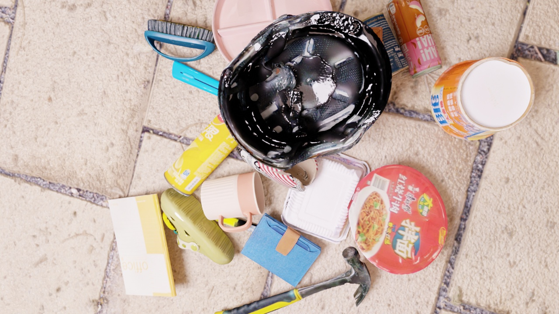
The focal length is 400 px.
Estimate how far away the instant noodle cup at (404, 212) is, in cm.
72.8
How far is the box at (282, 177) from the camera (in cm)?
74.8
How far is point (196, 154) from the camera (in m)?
0.745
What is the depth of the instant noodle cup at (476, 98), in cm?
69.9
